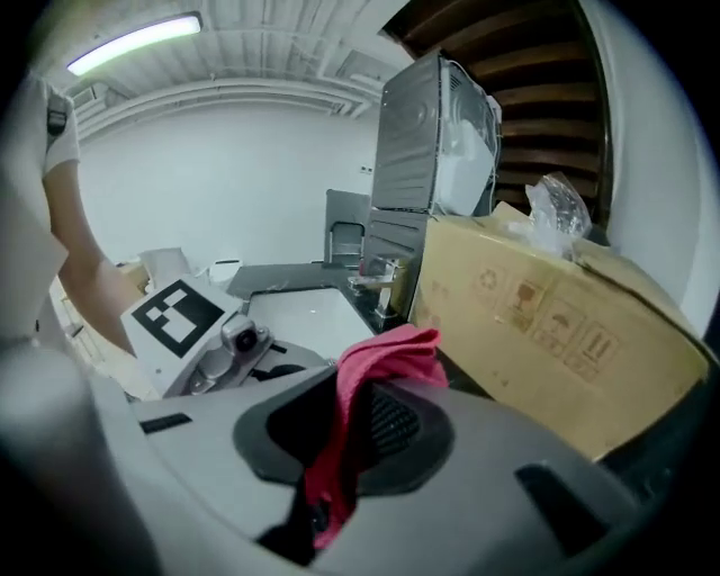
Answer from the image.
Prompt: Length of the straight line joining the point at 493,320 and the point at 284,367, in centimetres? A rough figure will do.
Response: about 30 centimetres

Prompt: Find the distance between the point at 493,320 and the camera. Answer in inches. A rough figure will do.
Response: about 9 inches

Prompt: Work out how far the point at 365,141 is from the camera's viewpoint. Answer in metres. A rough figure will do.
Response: about 2.03 metres

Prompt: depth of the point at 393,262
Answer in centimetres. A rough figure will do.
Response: about 40 centimetres

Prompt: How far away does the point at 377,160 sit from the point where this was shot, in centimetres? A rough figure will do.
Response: about 88 centimetres

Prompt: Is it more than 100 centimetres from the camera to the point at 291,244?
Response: yes

